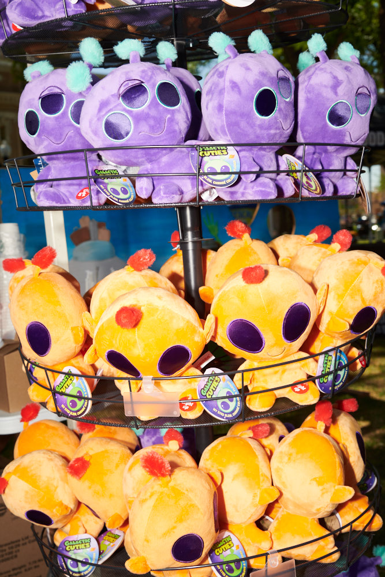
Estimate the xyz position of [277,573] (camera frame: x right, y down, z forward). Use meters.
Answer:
(0.14, 0.47, 0.83)

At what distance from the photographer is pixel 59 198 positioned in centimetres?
85

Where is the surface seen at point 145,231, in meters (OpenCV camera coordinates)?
(-0.18, -0.22, 1.89)

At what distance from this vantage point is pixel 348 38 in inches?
206

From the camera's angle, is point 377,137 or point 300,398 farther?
point 377,137

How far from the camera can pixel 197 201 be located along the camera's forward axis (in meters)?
0.73

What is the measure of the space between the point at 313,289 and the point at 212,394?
264 millimetres

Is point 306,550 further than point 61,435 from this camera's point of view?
No

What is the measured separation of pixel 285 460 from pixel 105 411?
336 millimetres

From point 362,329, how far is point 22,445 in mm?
737

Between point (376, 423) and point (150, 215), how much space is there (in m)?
1.57

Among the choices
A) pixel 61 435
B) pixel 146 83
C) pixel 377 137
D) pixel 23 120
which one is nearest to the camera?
pixel 146 83

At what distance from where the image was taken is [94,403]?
37.6 inches

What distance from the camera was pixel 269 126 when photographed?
81 cm

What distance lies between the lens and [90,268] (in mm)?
1616

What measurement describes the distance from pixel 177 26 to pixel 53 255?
0.47m

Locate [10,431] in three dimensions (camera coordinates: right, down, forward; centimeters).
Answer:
(-48, 38, 133)

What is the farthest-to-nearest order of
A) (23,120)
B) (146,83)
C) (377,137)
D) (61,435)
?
(377,137) > (61,435) > (23,120) > (146,83)

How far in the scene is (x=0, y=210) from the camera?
6.17 feet

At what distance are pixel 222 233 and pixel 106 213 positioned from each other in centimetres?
55

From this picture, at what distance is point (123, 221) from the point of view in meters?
1.84

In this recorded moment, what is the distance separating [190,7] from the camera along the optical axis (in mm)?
792

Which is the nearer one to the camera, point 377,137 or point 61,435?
point 61,435
